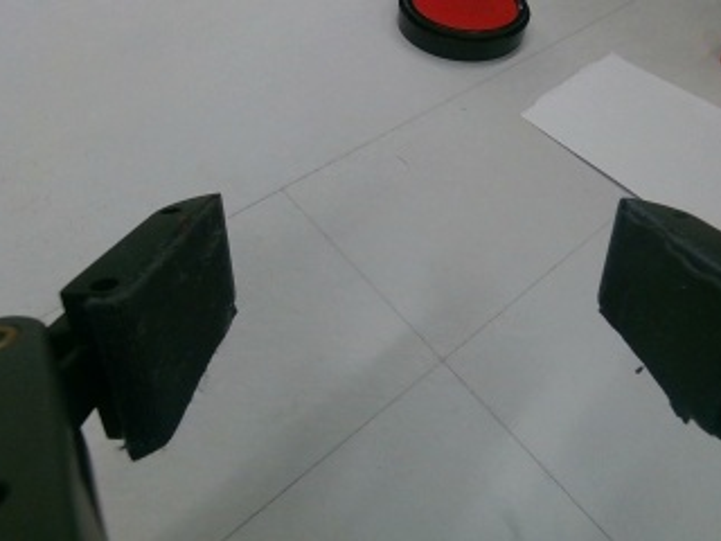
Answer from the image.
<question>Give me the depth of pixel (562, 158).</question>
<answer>~209 mm</answer>
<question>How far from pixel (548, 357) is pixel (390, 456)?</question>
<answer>~61 mm</answer>
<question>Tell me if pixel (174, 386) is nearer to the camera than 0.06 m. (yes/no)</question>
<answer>no</answer>
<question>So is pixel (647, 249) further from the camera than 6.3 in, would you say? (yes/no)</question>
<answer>no</answer>
